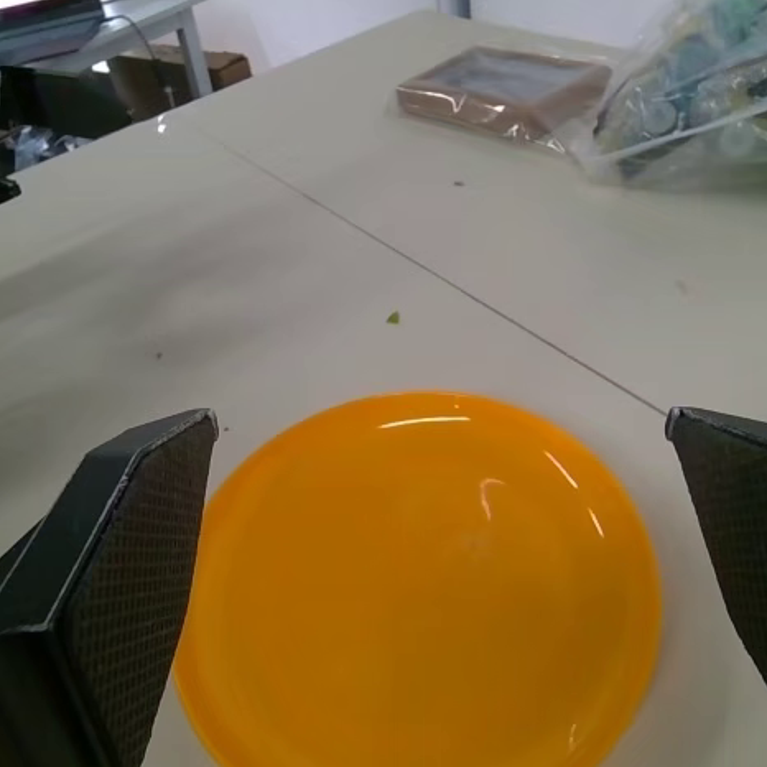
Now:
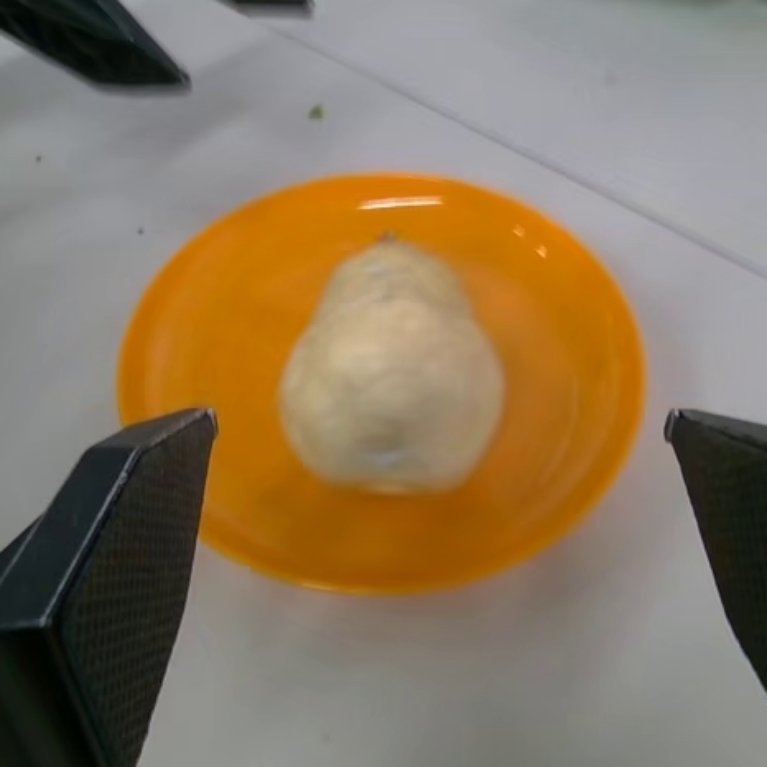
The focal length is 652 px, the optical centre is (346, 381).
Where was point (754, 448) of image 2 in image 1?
on the gripper
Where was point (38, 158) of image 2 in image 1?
[166, 356]
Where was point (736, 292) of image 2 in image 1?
out of view
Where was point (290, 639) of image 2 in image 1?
out of view
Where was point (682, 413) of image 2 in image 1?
on the gripper
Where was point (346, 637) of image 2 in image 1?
out of view
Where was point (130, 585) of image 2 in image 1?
on the gripper
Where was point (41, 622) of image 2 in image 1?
on the gripper
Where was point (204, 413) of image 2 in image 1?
on the gripper
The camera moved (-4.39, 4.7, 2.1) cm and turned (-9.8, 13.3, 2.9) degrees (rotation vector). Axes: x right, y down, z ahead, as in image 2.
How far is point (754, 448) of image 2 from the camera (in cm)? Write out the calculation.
Match in image 1: it moves with the camera, so can't triangulate
Depth by eye: about 7.9 cm
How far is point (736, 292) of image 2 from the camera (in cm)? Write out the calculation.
Match in image 1: out of view, so can't triangulate
Depth by eye: about 29.4 cm
